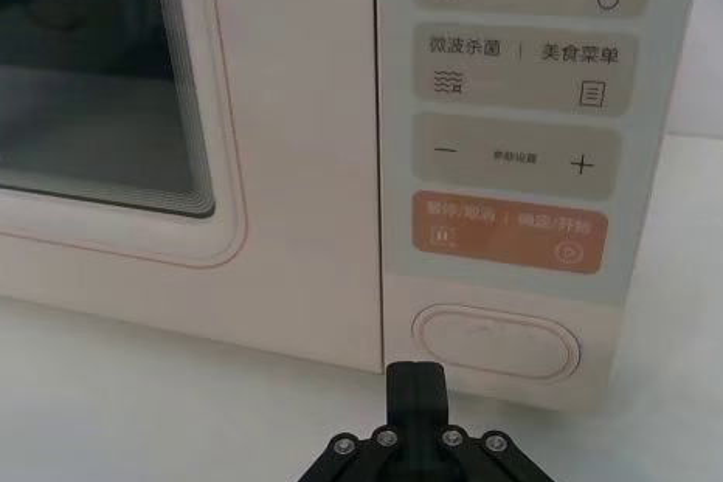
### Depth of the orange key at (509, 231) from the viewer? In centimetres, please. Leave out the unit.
18.9

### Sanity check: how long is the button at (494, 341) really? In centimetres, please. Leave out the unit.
5.7

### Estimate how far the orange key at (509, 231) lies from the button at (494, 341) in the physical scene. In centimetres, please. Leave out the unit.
4.6

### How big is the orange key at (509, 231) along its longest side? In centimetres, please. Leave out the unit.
6.0

